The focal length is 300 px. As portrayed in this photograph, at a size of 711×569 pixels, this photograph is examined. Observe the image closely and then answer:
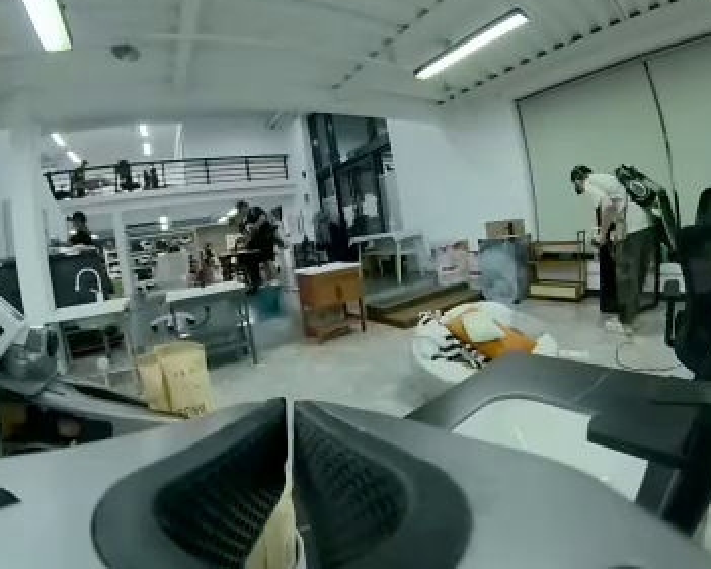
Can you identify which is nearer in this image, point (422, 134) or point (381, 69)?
point (381, 69)

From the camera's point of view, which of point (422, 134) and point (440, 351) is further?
point (422, 134)

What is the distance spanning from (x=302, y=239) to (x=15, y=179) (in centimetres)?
447.1

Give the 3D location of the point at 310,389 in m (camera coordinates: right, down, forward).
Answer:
(-0.343, 0.866, 2.450)

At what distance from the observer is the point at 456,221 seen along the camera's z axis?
5.253 meters

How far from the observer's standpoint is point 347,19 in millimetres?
2239

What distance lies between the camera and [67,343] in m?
2.288

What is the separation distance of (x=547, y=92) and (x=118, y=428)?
5.276 meters

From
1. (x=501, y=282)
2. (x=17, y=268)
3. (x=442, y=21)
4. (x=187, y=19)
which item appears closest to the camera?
(x=187, y=19)

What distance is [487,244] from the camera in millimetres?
4260

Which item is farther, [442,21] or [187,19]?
[442,21]

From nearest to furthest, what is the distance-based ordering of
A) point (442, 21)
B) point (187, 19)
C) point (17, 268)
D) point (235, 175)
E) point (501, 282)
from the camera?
point (187, 19) < point (17, 268) < point (442, 21) < point (501, 282) < point (235, 175)

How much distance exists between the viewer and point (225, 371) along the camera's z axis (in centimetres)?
288.6

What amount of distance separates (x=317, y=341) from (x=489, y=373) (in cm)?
299.3

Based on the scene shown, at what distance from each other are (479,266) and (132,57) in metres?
4.893

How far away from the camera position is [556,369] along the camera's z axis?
2.152 feet

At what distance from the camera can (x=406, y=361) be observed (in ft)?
9.164

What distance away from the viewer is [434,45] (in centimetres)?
286.5

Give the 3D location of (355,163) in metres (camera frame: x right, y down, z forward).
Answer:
(0.052, -2.238, 5.437)

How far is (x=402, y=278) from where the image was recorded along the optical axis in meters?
5.377

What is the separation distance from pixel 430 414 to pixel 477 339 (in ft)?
5.018

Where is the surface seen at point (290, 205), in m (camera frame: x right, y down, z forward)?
(-1.179, -1.469, 5.469)

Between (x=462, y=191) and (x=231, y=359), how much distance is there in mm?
4375
